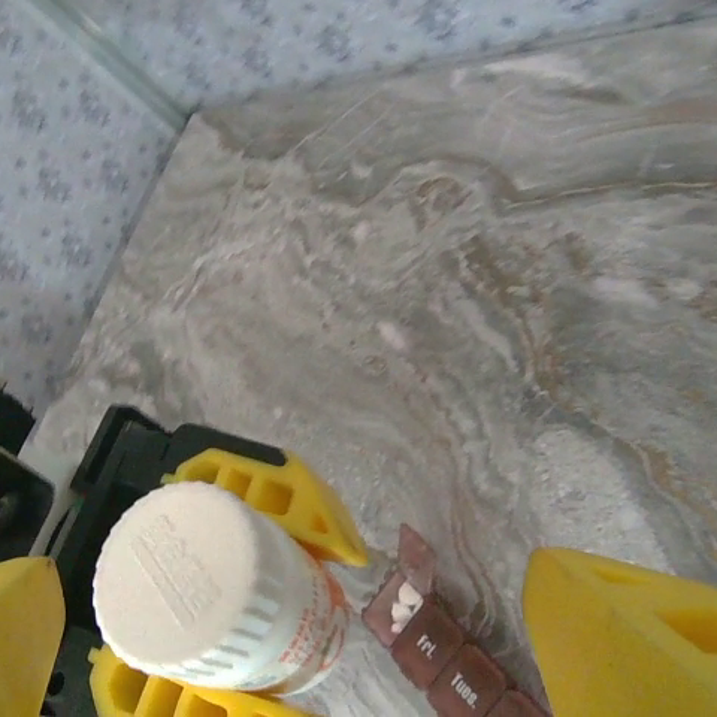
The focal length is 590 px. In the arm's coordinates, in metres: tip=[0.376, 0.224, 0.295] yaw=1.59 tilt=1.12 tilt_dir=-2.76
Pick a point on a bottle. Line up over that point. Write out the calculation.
Bottle: at (209, 598)
Where the gripper would land: (627, 669)
Gap right in the picture ~ -0.032 m
Gap up in the picture ~ 0.003 m
Picture right, in the arm's axes = (cos(yaw), sin(yaw)) = (cos(1.59), sin(1.59)) = (-0.019, 1.000)
Picture up, in the arm's axes = (-sin(yaw), cos(yaw)) = (-1.000, -0.019)
Move = gap right * picture right + gap up * picture up = -0.032 * (-0.019, 1.000) + 0.003 * (-1.000, -0.019) = (-0.002, -0.032) m
Goal = tip + move = (0.376, 0.224) + (-0.002, -0.032) = (0.374, 0.192) m
Length of the move = sqrt((-0.002)**2 + (-0.032)**2) = 0.032 m
Lined up to begin with (within 0.02 m)? 0.032 >= 0.02, so no
